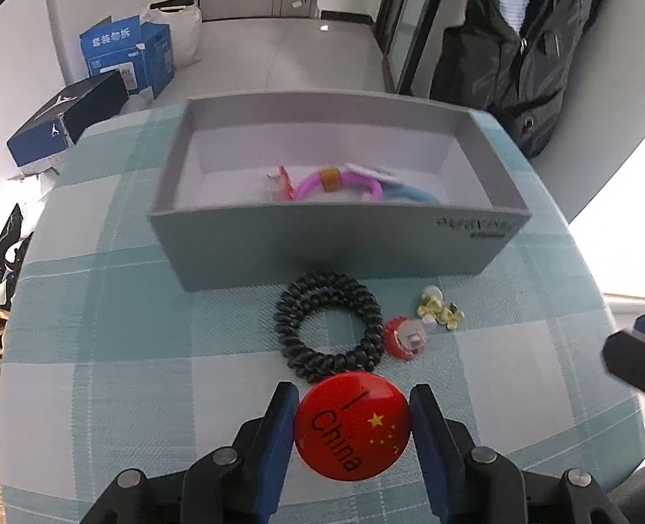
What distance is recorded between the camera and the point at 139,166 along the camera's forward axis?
22.1cm

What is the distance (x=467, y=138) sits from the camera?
0.196 meters

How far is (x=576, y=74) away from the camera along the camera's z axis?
328 millimetres

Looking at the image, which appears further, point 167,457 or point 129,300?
point 129,300

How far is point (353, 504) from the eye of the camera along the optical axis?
118 mm

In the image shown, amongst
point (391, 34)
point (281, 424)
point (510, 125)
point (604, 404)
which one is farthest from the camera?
point (391, 34)

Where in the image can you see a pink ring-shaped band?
(337, 184)

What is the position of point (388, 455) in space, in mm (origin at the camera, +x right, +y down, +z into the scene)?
(22, 66, 97)

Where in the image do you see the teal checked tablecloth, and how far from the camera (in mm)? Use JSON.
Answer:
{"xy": [139, 404], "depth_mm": 133}

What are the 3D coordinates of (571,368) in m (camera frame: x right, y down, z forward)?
(0.161, 0.063, 0.161)

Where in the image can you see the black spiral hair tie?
(330,326)

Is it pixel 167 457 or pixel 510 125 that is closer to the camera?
pixel 167 457

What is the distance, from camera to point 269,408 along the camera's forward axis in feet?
0.302

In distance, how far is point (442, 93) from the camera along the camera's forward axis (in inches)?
19.86

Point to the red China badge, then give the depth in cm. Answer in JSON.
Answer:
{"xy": [353, 426], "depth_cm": 9.8}

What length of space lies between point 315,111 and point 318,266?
0.100 m

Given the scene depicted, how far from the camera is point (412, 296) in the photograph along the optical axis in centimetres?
18.1

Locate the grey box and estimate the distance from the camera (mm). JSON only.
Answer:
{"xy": [331, 248], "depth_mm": 155}

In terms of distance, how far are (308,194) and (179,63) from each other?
1455mm

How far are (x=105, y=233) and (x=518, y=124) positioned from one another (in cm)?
48.1

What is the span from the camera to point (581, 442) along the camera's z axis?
0.133m

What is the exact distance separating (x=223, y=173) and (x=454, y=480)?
0.215m
